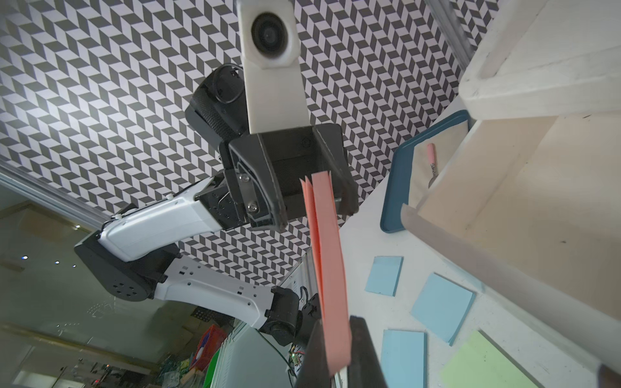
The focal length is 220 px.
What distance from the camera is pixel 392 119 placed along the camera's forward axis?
2.117 ft

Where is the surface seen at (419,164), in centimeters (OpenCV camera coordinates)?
(23.1, -9.1, 53.8)

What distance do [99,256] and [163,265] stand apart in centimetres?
7.8

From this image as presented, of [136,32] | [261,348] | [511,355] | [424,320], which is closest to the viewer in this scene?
[511,355]

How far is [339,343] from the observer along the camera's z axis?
0.071 meters

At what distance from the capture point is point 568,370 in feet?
0.691

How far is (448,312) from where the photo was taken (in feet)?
1.050

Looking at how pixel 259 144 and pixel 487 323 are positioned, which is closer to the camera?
pixel 259 144

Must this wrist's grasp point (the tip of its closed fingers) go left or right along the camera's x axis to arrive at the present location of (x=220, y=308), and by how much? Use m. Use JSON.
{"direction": "left", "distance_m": 0.192}

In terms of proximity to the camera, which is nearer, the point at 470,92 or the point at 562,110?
the point at 562,110

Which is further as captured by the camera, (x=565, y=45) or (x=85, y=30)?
(x=85, y=30)

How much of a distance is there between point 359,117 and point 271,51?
20.16 inches

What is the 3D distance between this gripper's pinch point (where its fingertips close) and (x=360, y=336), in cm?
2.2

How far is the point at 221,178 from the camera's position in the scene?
276mm

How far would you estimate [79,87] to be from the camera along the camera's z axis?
18.02 inches

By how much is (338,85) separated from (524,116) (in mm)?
517

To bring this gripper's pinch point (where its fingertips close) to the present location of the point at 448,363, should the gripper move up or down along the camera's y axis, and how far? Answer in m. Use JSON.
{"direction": "down", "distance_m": 0.147}

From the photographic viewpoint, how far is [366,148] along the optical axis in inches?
26.20

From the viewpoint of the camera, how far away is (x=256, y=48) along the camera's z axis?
0.142 meters

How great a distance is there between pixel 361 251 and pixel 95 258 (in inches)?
18.73

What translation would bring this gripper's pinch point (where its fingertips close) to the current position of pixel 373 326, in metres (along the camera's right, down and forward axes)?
(0.085, 0.162, 0.305)

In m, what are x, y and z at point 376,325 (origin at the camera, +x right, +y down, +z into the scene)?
(0.091, 0.209, 0.397)

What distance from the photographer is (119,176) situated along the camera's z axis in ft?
1.754

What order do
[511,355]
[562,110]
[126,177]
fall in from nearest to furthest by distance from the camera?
[562,110] < [511,355] < [126,177]

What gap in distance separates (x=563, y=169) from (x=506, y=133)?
47mm

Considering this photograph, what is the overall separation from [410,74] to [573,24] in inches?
20.91

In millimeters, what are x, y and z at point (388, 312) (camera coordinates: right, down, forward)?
(111, 185, 393)
